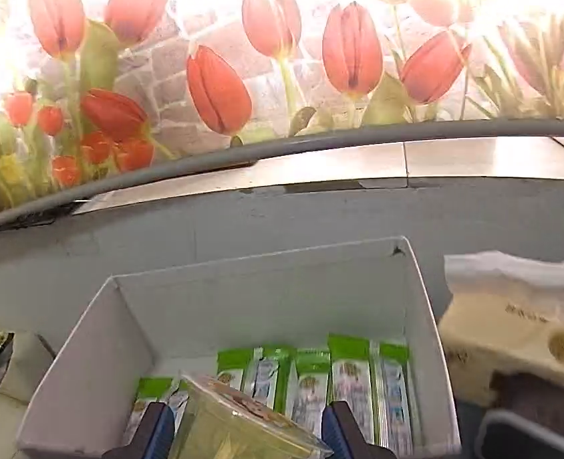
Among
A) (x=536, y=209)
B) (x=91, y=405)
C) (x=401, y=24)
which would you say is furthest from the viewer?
(x=536, y=209)

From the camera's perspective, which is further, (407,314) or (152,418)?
(407,314)

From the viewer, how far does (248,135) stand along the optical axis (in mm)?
440

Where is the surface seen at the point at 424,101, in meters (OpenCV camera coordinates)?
(0.146, -0.135, 0.393)

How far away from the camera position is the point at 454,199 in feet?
1.400

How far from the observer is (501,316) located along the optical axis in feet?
0.933

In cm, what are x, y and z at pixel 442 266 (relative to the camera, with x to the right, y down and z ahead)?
(19.2, 3.8, 46.3)

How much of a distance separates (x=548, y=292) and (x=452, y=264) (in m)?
0.077

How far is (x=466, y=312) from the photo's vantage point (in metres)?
0.300

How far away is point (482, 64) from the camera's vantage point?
1.183ft

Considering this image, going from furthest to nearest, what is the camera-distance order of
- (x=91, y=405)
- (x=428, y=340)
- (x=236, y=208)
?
(x=236, y=208)
(x=91, y=405)
(x=428, y=340)

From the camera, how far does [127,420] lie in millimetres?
355

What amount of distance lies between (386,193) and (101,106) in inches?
13.38

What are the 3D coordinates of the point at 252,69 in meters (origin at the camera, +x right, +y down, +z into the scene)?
(-0.027, -0.166, 0.401)

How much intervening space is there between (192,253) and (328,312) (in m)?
0.245

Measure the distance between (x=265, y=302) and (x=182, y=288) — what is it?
0.267ft

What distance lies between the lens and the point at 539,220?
40.5 cm

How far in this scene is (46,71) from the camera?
1.382 feet

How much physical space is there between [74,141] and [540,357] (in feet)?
1.771

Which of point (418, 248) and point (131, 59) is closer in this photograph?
point (131, 59)

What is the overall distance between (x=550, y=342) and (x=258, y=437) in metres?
0.263

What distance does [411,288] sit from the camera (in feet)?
1.067

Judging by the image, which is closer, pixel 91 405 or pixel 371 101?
pixel 91 405
